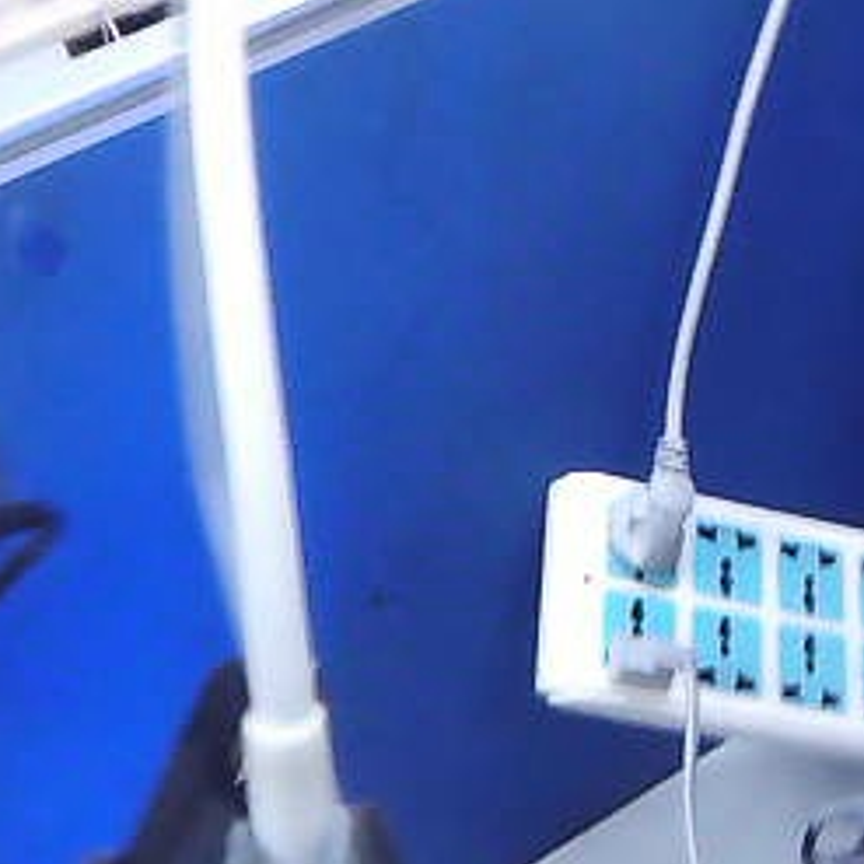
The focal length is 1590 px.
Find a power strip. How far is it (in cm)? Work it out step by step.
Pixel: (823, 631)
Edge pixels: (788, 738), (833, 526)
Span in the image = √((833 − 788)² + (738 − 526)²) = 217 px
Actual span ≈ 9.7 cm
Distance from the camera = focal length × actual span / span in the image = 1590 × 9.7 / 217 = 71.1 cm
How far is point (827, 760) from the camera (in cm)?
78.9
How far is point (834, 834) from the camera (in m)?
0.65
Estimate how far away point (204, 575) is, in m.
0.64
